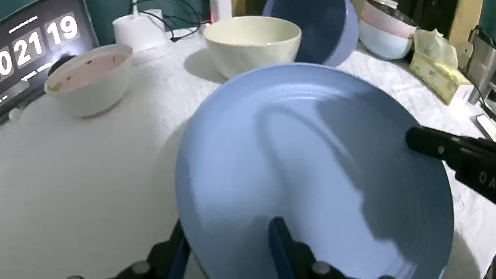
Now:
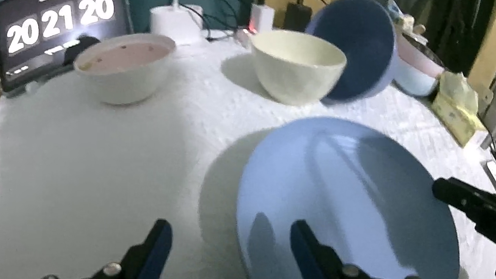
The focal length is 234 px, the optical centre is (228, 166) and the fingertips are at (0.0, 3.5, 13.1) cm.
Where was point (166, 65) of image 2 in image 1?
[128, 71]
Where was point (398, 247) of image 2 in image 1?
[379, 216]
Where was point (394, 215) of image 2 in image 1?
[373, 180]
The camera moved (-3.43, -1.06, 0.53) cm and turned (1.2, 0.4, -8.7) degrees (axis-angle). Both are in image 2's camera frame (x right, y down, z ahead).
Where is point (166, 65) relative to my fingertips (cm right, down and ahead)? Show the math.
Match in image 1: (128, 71)
Lens distortion: too large to triangulate
Depth by eye ~ 22.6 cm
Right of the camera ~ -6.6 cm
Down from the camera ~ -10.8 cm
From the fingertips = (right, down, depth) - fingertips = (-6.6, -10.8, 22.6) - (0.0, 3.5, 13.1) = (-6.6, -14.3, 9.5) cm
Is that point where the fingertips would close? no
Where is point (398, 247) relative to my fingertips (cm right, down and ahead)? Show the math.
Match in image 1: (379, 216)
Lens distortion: too large to triangulate
Depth by eye ~ 14.3 cm
Right of the camera ~ 13.7 cm
Down from the camera ~ 6.6 cm
From the fingertips = (right, down, depth) - fingertips = (13.7, 6.6, 14.3) - (0.0, 3.5, 13.1) = (13.7, 3.1, 1.2) cm
Is that point where the fingertips would close? no
